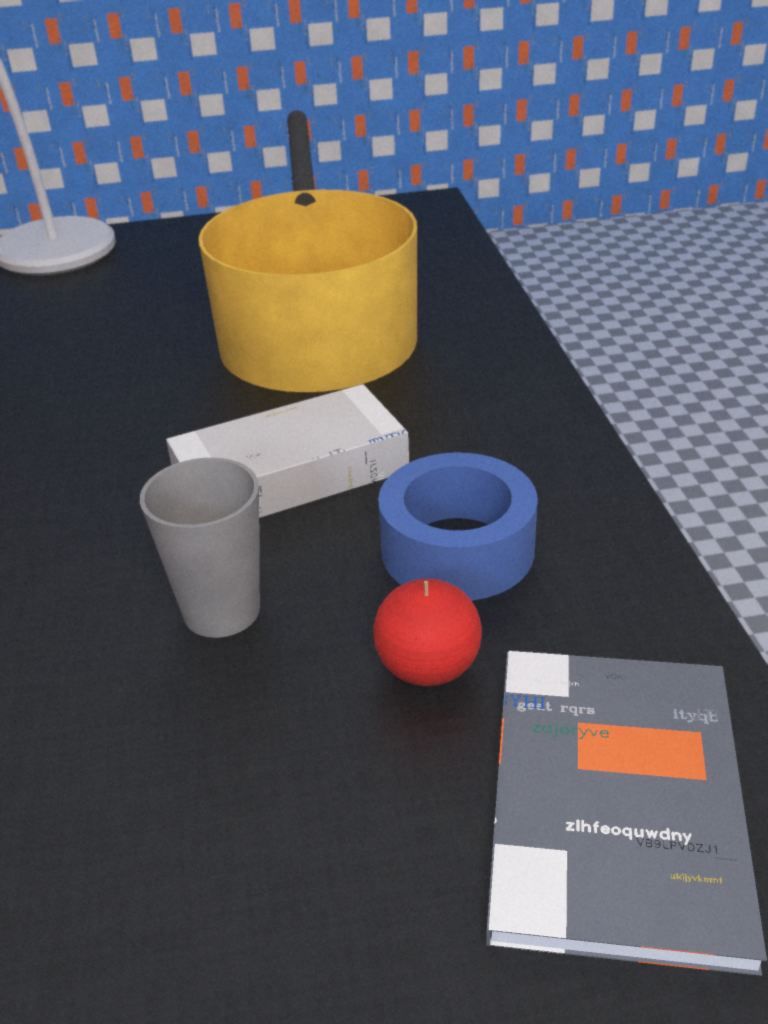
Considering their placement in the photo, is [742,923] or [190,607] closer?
[742,923]

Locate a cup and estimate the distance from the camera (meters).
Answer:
(210, 550), 0.650 meters

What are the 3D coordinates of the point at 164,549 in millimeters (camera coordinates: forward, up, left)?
(659, -24, 138)

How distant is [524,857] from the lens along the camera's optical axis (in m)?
0.544

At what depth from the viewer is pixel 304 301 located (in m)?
0.899

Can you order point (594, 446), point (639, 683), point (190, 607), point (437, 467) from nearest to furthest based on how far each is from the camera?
point (639, 683) < point (190, 607) < point (437, 467) < point (594, 446)

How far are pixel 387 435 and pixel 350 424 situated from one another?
0.113 ft

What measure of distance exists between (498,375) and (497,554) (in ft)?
0.995

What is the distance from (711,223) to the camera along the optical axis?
10.956ft

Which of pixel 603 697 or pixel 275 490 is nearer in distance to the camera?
pixel 603 697

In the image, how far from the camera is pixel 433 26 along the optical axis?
9.754 feet

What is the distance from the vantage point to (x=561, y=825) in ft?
1.834

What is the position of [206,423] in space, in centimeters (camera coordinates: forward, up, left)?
(92.1, 7.8, 15.6)

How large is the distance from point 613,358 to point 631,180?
0.961 m

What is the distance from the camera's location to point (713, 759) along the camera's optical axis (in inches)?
23.20

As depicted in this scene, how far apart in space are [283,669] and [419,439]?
28.0cm

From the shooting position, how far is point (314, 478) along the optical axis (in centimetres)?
81.1

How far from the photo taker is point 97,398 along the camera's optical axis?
37.95 inches
